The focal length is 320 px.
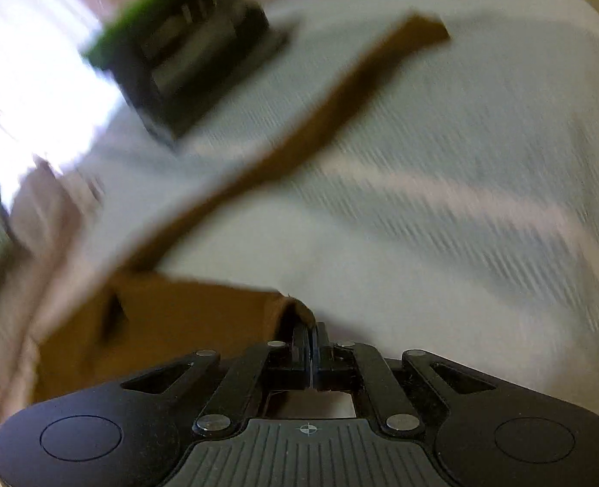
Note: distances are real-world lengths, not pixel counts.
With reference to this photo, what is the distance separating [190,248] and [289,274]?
0.487 feet

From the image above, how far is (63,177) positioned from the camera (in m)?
0.645

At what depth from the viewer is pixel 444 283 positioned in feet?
0.684

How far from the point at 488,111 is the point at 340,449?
1.031 feet

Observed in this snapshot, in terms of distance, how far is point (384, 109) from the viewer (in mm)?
317

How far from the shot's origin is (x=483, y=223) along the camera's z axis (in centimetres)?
21.1

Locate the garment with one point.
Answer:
(188, 316)

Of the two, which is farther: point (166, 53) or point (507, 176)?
point (166, 53)

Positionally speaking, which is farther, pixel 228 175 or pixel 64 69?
pixel 64 69

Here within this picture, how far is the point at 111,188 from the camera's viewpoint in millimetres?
633

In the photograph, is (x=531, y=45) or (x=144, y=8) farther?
(x=144, y=8)

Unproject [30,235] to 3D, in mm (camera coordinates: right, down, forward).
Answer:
(-625, -22, 548)

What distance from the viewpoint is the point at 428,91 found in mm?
299

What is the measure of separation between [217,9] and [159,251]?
402 mm

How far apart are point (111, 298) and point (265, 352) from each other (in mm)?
236

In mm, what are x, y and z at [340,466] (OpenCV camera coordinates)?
(7, 38, 44)

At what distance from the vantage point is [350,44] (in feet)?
1.359

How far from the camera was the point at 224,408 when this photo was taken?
6.0 centimetres
